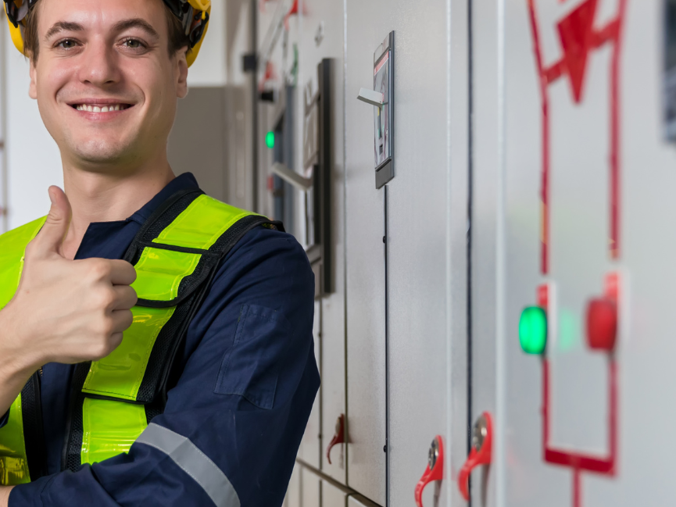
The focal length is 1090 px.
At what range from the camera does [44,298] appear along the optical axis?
121 centimetres

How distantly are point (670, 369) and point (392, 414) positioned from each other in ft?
3.27

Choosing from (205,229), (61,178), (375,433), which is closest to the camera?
(205,229)

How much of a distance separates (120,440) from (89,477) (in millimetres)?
113

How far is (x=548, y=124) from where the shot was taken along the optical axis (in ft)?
3.22

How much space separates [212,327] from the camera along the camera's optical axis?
4.34 feet

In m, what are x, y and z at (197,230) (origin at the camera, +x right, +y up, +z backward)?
(-0.18, 0.03, -1.42)

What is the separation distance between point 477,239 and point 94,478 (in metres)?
0.50

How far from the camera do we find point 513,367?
1079mm

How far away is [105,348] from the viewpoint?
1.20 meters

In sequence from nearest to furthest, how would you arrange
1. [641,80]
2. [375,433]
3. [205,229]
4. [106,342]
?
[641,80] < [106,342] < [205,229] < [375,433]

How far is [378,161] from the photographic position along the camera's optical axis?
1.76 metres

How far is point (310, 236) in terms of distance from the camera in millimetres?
2505

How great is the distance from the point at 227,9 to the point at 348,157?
12.5 ft

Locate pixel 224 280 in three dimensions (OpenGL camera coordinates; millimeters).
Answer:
(-139, -33, -1346)

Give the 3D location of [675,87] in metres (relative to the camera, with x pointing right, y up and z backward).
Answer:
(0.22, 0.11, -0.71)

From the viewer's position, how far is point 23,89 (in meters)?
5.94

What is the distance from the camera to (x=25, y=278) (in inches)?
49.3

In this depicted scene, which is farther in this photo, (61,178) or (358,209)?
(61,178)

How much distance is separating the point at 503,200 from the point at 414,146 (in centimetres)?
41

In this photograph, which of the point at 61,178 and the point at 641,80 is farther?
the point at 61,178

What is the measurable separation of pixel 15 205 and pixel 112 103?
14.9 ft

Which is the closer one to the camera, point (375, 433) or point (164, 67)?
point (164, 67)
